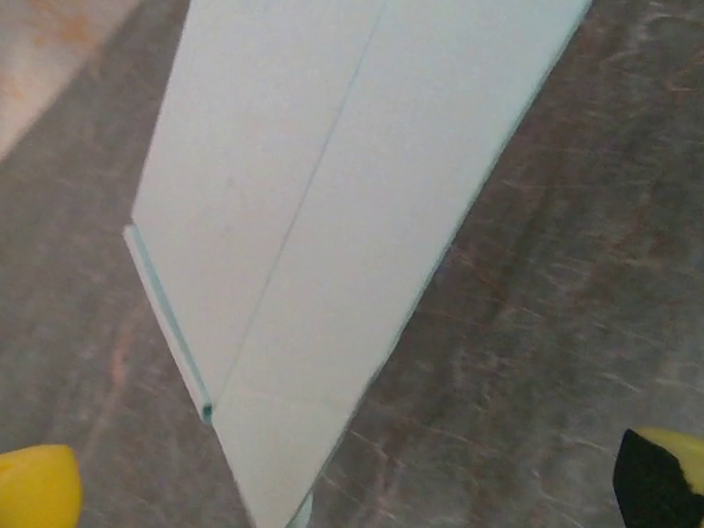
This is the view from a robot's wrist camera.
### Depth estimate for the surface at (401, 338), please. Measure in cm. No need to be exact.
23 centimetres.

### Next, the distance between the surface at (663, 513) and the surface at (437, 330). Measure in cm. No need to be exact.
15 centimetres.

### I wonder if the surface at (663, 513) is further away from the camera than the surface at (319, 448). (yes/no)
No.

